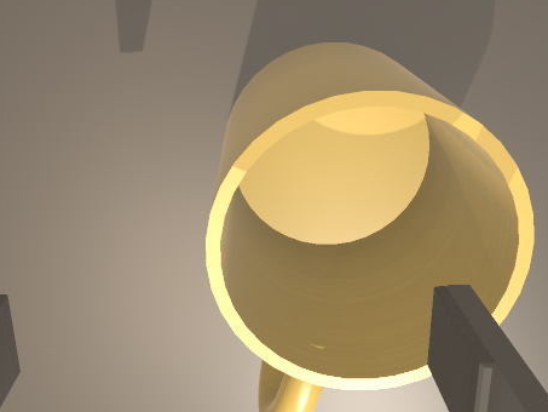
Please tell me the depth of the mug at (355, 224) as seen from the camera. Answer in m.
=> Approx. 0.216 metres
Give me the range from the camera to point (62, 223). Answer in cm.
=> Approx. 21.8 centimetres
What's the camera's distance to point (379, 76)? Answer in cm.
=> Approx. 14.1 centimetres
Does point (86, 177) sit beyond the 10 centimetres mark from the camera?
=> Yes
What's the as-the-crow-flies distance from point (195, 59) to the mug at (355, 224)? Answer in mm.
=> Approx. 72 millimetres
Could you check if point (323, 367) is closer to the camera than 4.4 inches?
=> No
